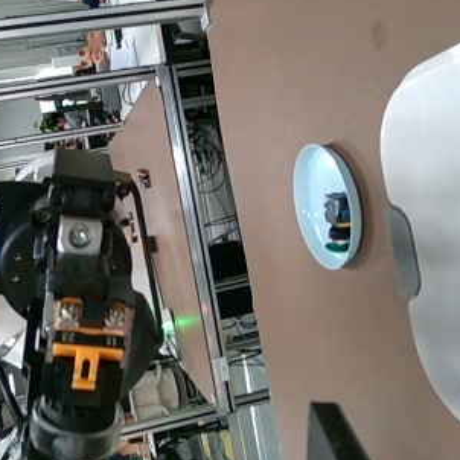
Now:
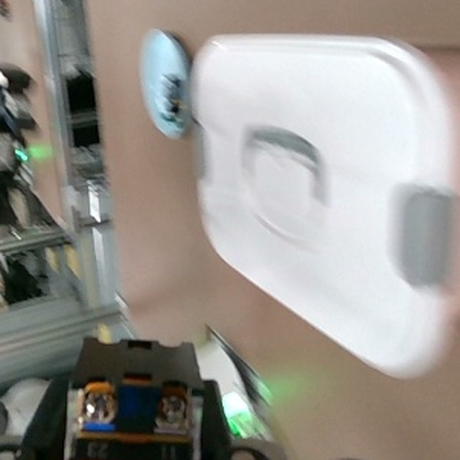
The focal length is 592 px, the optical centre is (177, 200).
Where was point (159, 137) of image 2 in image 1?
[323, 274]
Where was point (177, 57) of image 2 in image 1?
[338, 170]
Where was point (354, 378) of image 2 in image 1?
out of view
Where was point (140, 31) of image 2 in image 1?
[289, 156]
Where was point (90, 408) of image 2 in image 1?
moved
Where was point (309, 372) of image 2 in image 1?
out of view
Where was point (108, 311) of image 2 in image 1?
out of view
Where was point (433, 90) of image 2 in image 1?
out of view
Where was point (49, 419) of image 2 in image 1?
on the gripper
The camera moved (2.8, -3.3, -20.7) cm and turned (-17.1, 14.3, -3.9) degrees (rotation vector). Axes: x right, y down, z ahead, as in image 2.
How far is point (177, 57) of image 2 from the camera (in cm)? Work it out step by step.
Match in image 1: (338, 170)
Lens distortion: small
Corrected for the turn = (338, 170) rotated by (17.1, -14.3, 3.9) degrees = (198, -5)
Shift in y = -5 - 57 = -62 px
Pixels from centre = -5 - 200 = -205 px
Depth = (focal length × move down - pixels from centre × move ahead) / shift = (592 × (-3.3) - (-205) × (-20.7)) / (-62) = (-1953.6 - 4243.5) / (-62) = -6197.1 / (-62) = 100.0 cm
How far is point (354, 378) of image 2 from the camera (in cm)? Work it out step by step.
Match in image 1: out of view, so can't triangulate
Depth by eye ≈ 72.0 cm
